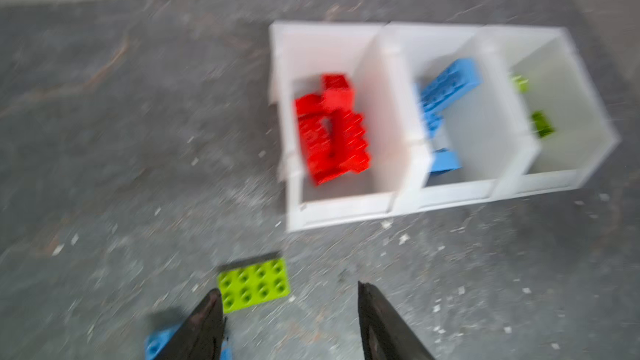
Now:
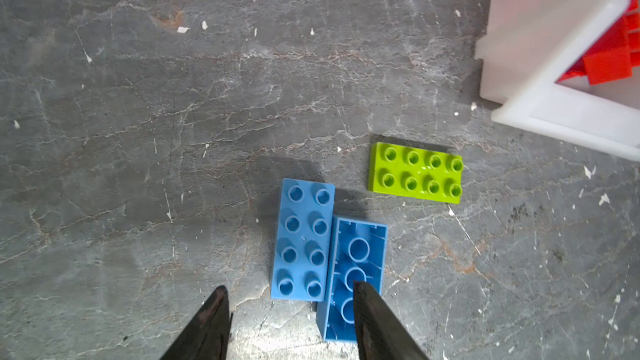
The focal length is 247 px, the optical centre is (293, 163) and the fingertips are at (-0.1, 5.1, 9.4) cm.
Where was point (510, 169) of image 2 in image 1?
[329, 247]
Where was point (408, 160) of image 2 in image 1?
[242, 279]
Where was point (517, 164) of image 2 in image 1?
[332, 241]
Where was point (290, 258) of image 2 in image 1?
out of view
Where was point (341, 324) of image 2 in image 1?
out of view
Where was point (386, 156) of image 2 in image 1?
[224, 284]
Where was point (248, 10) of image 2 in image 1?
[106, 214]
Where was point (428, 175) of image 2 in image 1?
[259, 284]
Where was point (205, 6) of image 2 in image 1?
[74, 225]
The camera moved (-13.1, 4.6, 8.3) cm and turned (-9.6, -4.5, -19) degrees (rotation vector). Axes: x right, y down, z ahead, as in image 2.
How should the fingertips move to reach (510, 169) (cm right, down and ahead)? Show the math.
In image 1: (329, 247)
Lens distortion: small
Corrected for the turn = (329, 247) rotated by (9.6, 4.5, 19) degrees = (325, 214)
Parallax in x = 325 − 510 = -185 px
Pixels from centre = 325 − 293 = 32 px
Depth = (focal length × move right − pixels from centre × move ahead) / parallax = (247 × (-13.1) − 32 × 8.3) / (-185) = (-3235.7 − 265.6) / (-185) = -3501.3 / (-185) = 18.9 cm
Right of the camera = (x − centre x) × depth / focal length = (510 − 293) × 18.9 / 247 = 16.6 cm
Down from the camera = (y − centre y) × depth / focal length = (169 − 163) × 18.9 / 247 = 0.5 cm
From the fingertips = (right, down, depth) − fingertips = (16.6, 0.5, 18.9) − (-0.1, 5.1, 9.4) = (16.7, -4.6, 9.5) cm
Would the fingertips close on that exact spot? no
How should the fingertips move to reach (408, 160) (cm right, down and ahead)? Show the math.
In image 1: (242, 279)
Lens distortion: small
Corrected for the turn = (242, 279) rotated by (9.6, 4.5, 19) degrees = (238, 213)
Parallax in x = 238 − 408 = -170 px
Pixels from centre = 238 − 293 = -55 px
Depth = (focal length × move right − pixels from centre × move ahead) / parallax = (247 × (-13.1) − (-55) × 8.3) / (-170) = (-3235.7 − (-456.5)) / (-170) = -2779.2 / (-170) = 16.3 cm
Right of the camera = (x − centre x) × depth / focal length = (408 − 293) × 16.3 / 247 = 7.6 cm
Down from the camera = (y − centre y) × depth / focal length = (160 − 163) × 16.3 / 247 = -0.2 cm
From the fingertips = (right, down, depth) − fingertips = (7.6, -0.2, 16.3) − (-0.1, 5.1, 9.4) = (7.7, -5.3, 6.9) cm
Would the fingertips close on that exact spot? no
